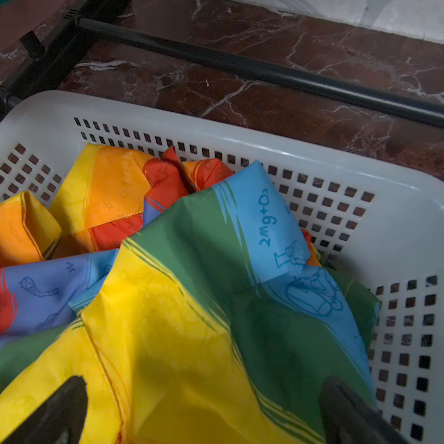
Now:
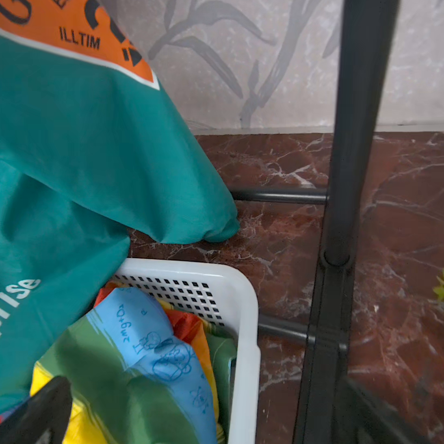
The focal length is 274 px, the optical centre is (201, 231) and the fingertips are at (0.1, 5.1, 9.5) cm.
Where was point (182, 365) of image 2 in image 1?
[329, 298]
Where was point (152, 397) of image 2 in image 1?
[306, 333]
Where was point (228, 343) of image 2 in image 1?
[358, 284]
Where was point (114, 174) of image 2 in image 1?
out of view
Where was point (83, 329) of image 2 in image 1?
[205, 208]
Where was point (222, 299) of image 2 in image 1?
[375, 224]
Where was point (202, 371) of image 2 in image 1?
[349, 311]
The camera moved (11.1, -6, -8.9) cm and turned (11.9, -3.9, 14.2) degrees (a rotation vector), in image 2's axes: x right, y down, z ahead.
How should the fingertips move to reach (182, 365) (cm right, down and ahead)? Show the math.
Match in image 1: (329, 298)
Lens distortion: small
Corrected for the turn = (329, 298) rotated by (-11.9, 3.9, -14.2) degrees = (383, 325)
Shift in x = 383 − 182 = 201 px
Pixels from centre = 383 − 201 = 182 px
Depth = (focal length × move right − pixels from centre × move ahead) / shift = (274 × 11.1 − 182 × (-8.9)) / 201 = (3041.4 − (-1619.8)) / 201 = 4661.2 / 201 = 23.2 cm
Right of the camera ≈ -1.6 cm
Down from the camera ≈ 10.6 cm
From the fingertips = (right, down, depth) − fingertips = (-1.6, 10.6, 23.2) − (0.1, 5.1, 9.5) = (-1.7, 5.5, 13.7) cm
Between the fingers? no
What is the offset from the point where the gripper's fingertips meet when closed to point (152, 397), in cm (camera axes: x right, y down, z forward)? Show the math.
Match in image 1: (306, 333)
Lens distortion: small
Corrected for the turn = (306, 333) rotated by (-11.9, 3.9, -14.2) degrees = (372, 372)
Shift in x = 372 − 152 = 220 px
Pixels from centre = 372 − 201 = 171 px
Depth = (focal length × move right − pixels from centre × move ahead) / shift = (274 × 11.1 − 171 × (-8.9)) / 220 = (3041.4 − (-1521.9)) / 220 = 4563.3 / 220 = 20.7 cm
Right of the camera ≈ -3.7 cm
Down from the camera ≈ 11.7 cm
From the fingertips = (right, down, depth) − fingertips = (-3.7, 11.7, 20.7) − (0.1, 5.1, 9.5) = (-3.8, 6.6, 11.2) cm
Between the fingers? no
